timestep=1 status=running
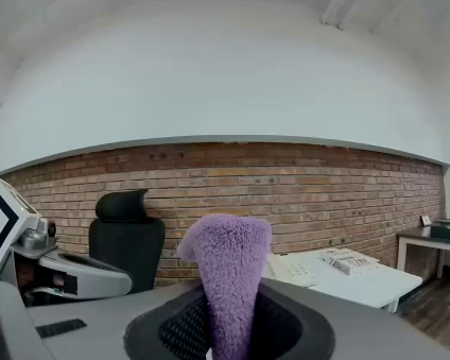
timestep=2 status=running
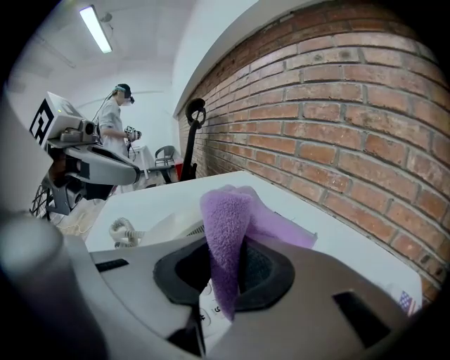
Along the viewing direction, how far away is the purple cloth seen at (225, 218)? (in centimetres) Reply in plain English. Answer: The purple cloth seen at (225, 218) is at a depth of 7.5 cm.
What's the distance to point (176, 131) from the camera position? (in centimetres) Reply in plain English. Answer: Point (176, 131) appears at a camera distance of 264.2 cm.
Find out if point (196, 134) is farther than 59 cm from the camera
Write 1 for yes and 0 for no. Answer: 1
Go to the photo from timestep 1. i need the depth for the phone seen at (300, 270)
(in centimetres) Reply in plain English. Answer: The distance between the lens and the phone seen at (300, 270) is 52.0 cm.
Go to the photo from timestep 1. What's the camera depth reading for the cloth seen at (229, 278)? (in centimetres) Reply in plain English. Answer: The cloth seen at (229, 278) is at a depth of 6.9 cm.
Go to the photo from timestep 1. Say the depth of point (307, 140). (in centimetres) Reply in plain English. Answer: The depth of point (307, 140) is 90.0 cm.
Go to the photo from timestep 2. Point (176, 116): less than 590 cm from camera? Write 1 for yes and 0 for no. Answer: 1
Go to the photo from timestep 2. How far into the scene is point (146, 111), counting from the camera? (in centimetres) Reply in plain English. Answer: In camera coordinates, point (146, 111) has a depth of 209.4 cm.
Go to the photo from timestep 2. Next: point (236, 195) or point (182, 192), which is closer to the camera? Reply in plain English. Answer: Comparing point (236, 195) with point (182, 192), the nearer to the camera is point (236, 195).
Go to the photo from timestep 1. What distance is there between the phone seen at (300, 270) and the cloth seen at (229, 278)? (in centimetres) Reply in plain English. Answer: Measured in 3D, the distance from the phone seen at (300, 270) to the cloth seen at (229, 278) is 61.2 cm.
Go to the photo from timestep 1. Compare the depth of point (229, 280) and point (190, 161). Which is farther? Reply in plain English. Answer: Of point (229, 280) and point (190, 161), the one farther from the camera is point (190, 161).
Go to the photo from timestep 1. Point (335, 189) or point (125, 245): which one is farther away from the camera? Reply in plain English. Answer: Of point (335, 189) and point (125, 245), the camera is farther from point (335, 189).
